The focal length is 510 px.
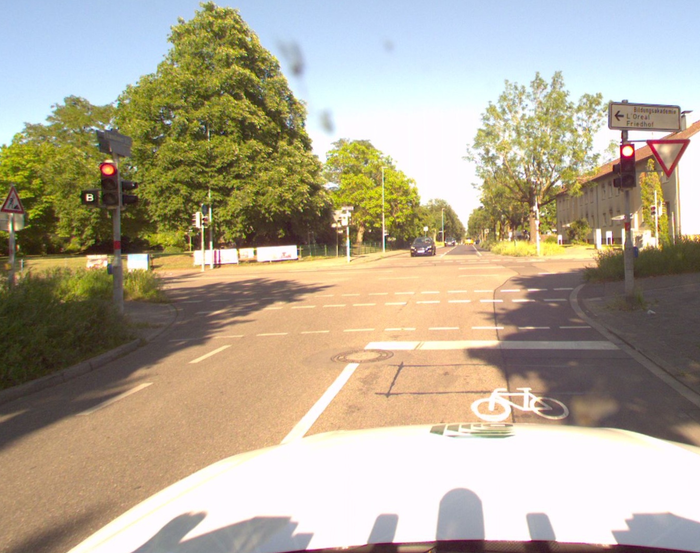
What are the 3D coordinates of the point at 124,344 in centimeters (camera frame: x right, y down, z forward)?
(-324, 97, 874)

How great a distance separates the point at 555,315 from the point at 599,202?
46.9 metres

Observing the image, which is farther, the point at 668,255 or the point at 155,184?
the point at 155,184

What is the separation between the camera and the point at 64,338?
297 inches

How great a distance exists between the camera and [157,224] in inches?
1399

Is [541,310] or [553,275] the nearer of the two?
[541,310]

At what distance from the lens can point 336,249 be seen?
44.0m

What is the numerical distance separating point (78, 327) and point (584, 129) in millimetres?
35118

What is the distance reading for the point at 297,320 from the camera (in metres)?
10.2

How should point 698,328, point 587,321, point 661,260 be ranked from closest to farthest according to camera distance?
1. point 698,328
2. point 587,321
3. point 661,260

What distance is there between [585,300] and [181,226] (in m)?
35.1

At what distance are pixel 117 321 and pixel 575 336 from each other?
7049 millimetres

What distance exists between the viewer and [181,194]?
31.5 meters

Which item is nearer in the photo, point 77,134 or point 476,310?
point 476,310

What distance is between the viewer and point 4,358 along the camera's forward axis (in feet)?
21.9

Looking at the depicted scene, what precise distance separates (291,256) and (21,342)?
26.9m

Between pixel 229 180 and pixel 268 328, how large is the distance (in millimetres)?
24574

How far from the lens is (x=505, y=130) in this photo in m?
37.1

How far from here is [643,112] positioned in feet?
27.9

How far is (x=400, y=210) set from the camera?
54246 mm

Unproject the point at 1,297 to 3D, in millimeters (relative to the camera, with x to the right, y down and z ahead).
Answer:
(-4267, 215, 7670)

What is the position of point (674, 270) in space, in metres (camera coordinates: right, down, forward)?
(8.87, -0.08, 12.44)

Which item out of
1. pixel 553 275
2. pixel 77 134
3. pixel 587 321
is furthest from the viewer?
pixel 77 134
